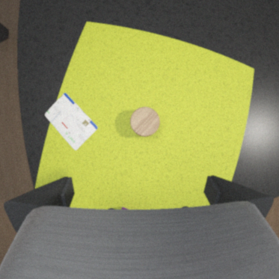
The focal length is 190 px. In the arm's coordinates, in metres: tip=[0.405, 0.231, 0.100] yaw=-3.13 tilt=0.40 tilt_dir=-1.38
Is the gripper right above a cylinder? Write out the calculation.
Cylinder: pixel (144, 121)
Spot straight below the gripper: (141, 161)
Gap right in the picture ≈ 0.005 m
Gap up in the picture ≈ 0.060 m
Picture right, in the arm's axes = (cos(yaw), sin(yaw)) = (cos(-3.13), sin(-3.13)) = (-1.000, -0.012)
Picture up, in the arm's axes = (-sin(yaw), cos(yaw)) = (0.012, -1.000)
Move = gap right × picture right + gap up × picture up = 0.005 × (-1.000, -0.012) + 0.060 × (0.012, -1.000) = (-0.004, -0.060) m
New position = tip + move = (0.405, 0.231) + (-0.004, -0.060) = (0.401, 0.171) m
Length of the move = √((-0.004)² + (-0.060)²) = 0.060 m
Lined up (within 0.02 m)? 0.060 ≥ 0.02, so no
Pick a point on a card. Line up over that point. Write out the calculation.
Card: pixel (70, 121)
Spot straight below the gripper: (141, 161)
Gap right in the picture ≈ -0.116 m
Gap up in the picture ≈ 0.064 m
Picture right, in the arm's axes = (cos(yaw), sin(yaw)) = (cos(-3.13), sin(-3.13)) = (-1.000, -0.012)
Picture up, in the arm's axes = (-sin(yaw), cos(yaw)) = (0.012, -1.000)
Move = gap right × picture right + gap up × picture up = -0.116 × (-1.000, -0.012) + 0.064 × (0.012, -1.000) = (0.117, -0.063) m
New position = tip + move = (0.405, 0.231) + (0.117, -0.063) = (0.522, 0.168) m
Length of the move = √(0.117² + (-0.063)²) = 0.133 m
Lined up already (within 0.02 m)? 0.133 ≥ 0.02, so no
